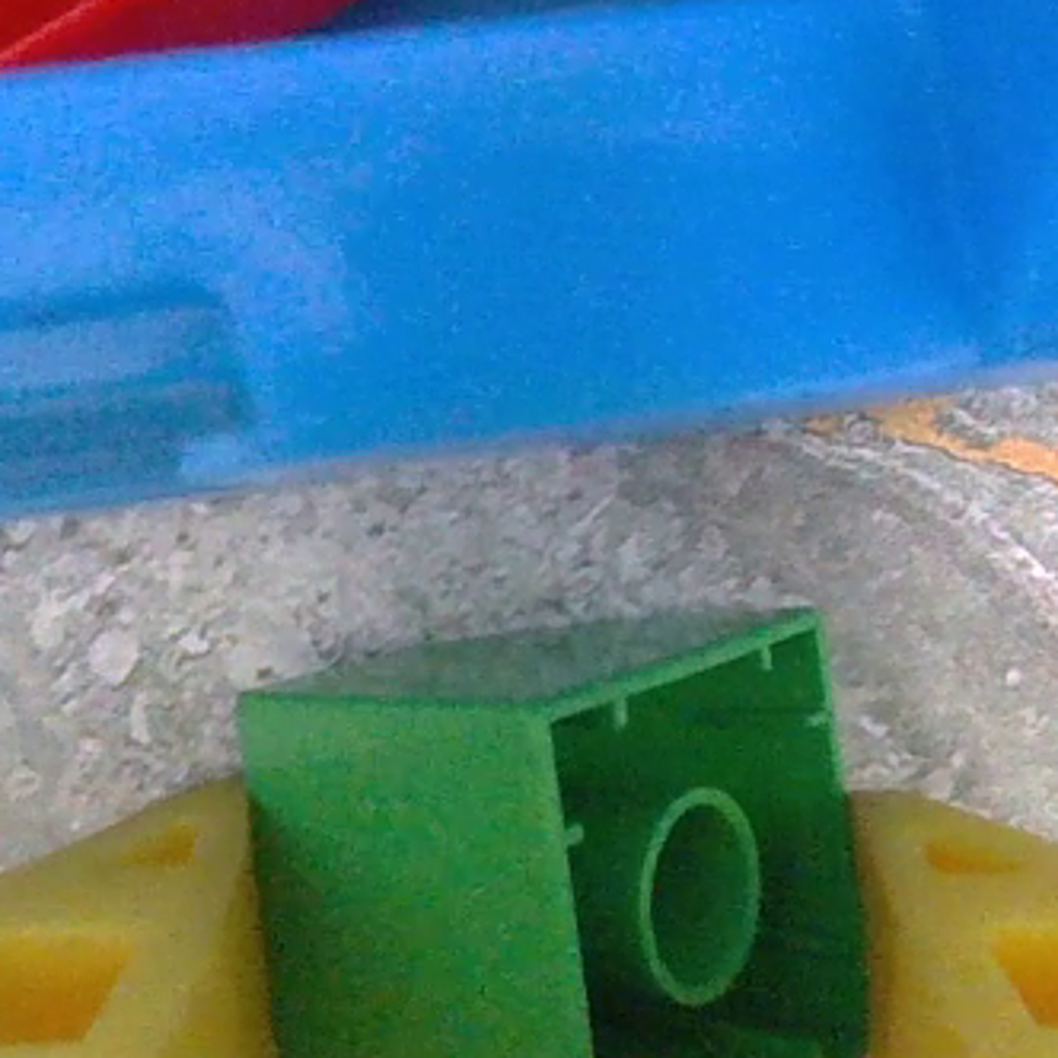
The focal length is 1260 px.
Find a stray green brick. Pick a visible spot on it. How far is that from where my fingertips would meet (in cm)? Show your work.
Where the fingertips would meet: at (558, 870), depth ≈ 9.3 cm
Stray green brick: at (559, 877), depth ≈ 7.1 cm
Forward = object depth − fingertip depth = 7.1 − 9.3 = -2.2 cm
Right of the fingertips ≈ 0.0 cm
Down from the fingertips ≈ -0.8 cm
Straight-line distance = √(forward² + right² + down²) = √((-2.2)² + 0.0² + (-0.8)²) = 2.3 cm
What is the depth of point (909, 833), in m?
0.083
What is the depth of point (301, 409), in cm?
4.4
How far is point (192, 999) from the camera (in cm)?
7.3
